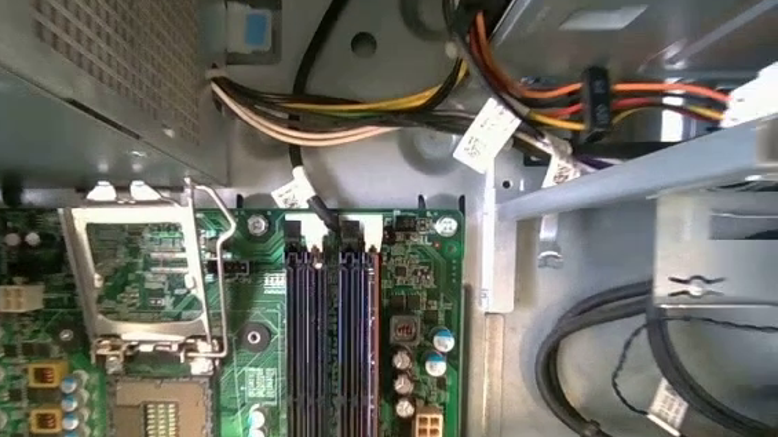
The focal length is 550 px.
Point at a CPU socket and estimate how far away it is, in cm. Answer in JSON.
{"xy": [160, 428], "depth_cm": 21.7}
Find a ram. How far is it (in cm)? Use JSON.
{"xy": [373, 368], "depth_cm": 20.0}
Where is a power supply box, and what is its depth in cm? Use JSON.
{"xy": [77, 62], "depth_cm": 9.7}
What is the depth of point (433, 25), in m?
0.211
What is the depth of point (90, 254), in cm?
19.6
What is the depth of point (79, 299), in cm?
21.3
